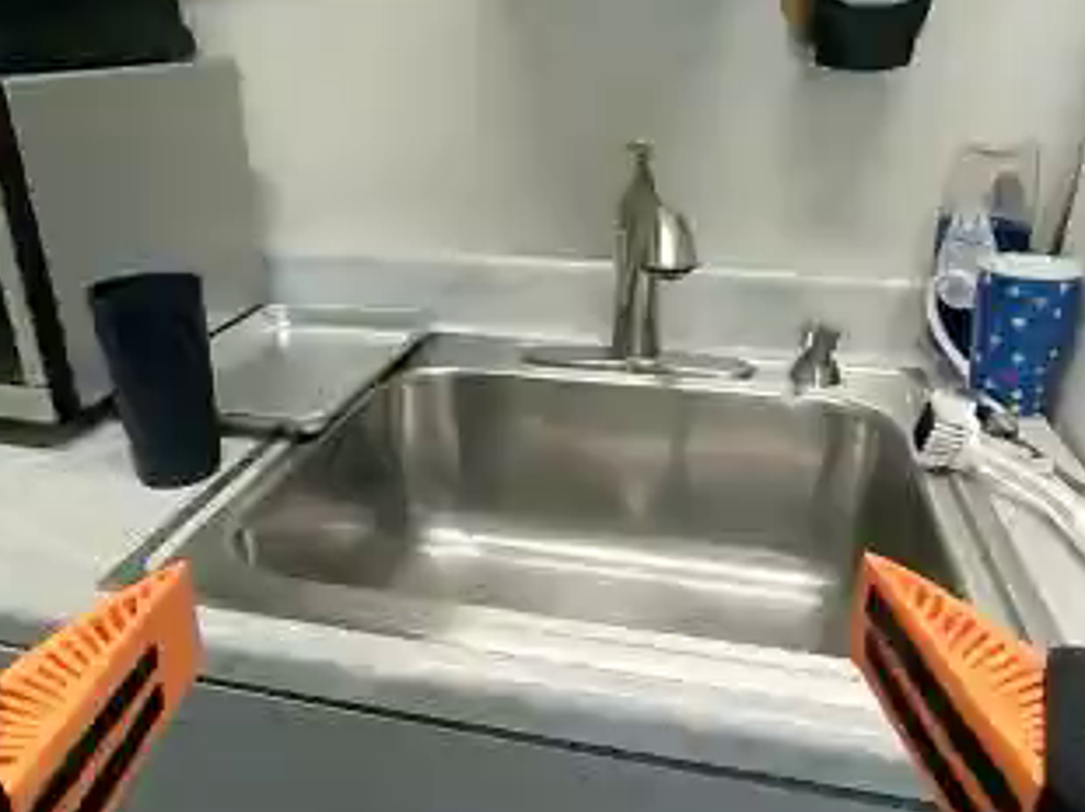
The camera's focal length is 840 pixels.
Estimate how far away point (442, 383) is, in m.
0.95
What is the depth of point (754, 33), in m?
0.89
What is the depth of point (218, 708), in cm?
55.6
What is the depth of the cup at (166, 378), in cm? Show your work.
Actual size ≈ 7.6 cm
Edge pixels: (114, 387), (211, 371)
Apparent size = √((211 - 114)² + (387 - 371)²) = 98 px
Depth = focal length × actual size / apparent size = 840 × 7.6 / 98 = 65.1 cm
